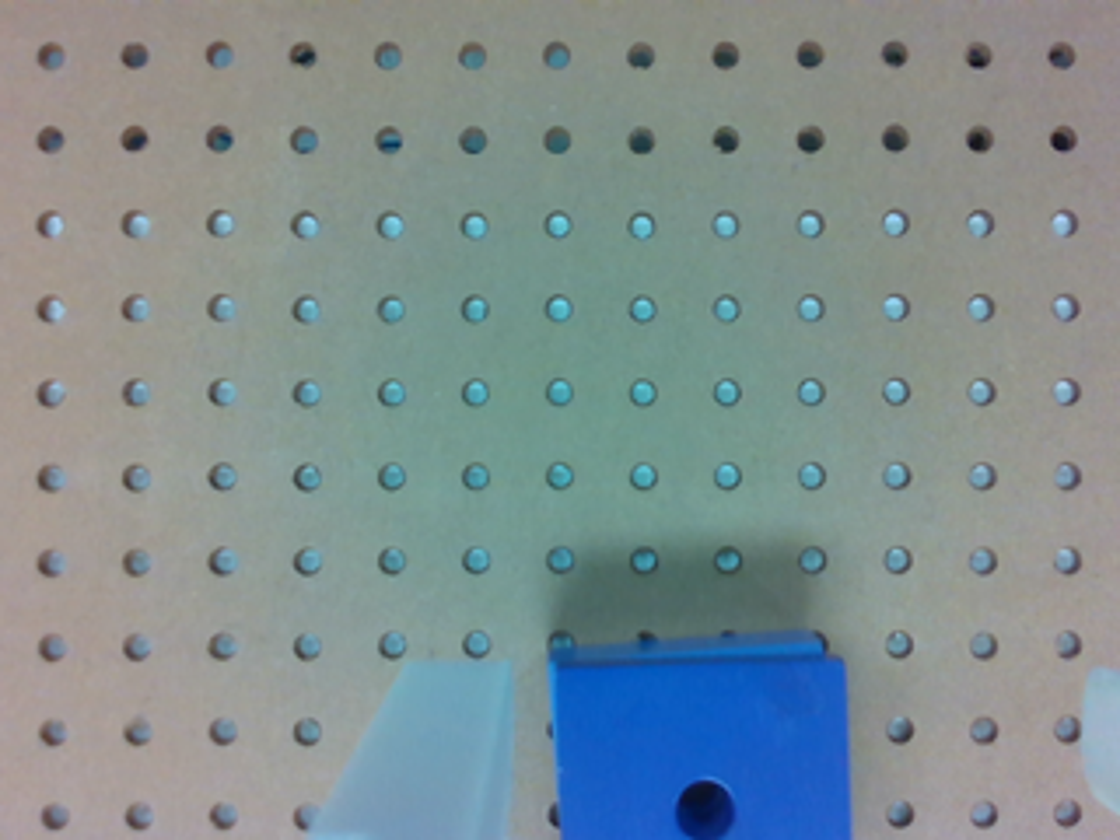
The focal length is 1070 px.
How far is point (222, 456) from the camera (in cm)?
32.7
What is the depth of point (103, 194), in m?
0.327
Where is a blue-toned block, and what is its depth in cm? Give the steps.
Position in the image: (701, 736)
Opposite edges: (554, 734), (848, 734)
Size in the image = 848 - 554 = 294 px
Physical size ~ 8.0 cm
Distance from the camera = focal length * physical size / size in the image = 1070 * 8.0 / 294 = 29.1 cm
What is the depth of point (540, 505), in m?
0.326
